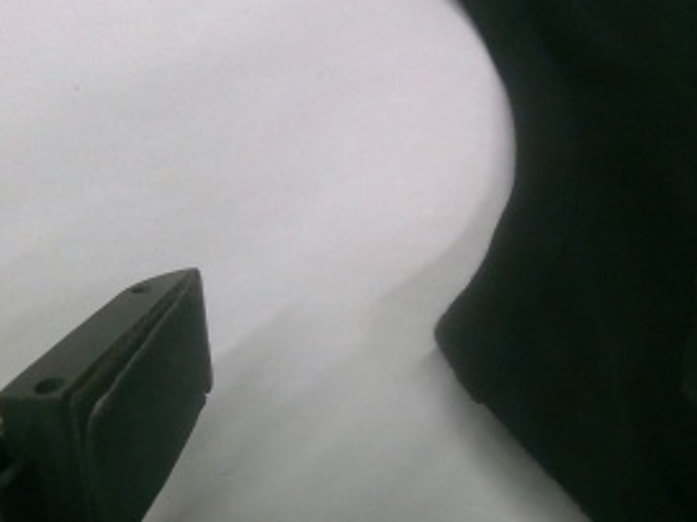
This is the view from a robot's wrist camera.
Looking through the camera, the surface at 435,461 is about one hundred seventeen millimetres away.
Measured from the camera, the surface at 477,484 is one hundred sixteen millimetres away.
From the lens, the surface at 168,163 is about one hundred forty millimetres away.
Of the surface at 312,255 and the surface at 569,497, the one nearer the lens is the surface at 569,497.
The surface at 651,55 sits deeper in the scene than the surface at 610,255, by thirty millimetres.
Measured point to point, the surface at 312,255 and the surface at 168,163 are forty-three millimetres apart.
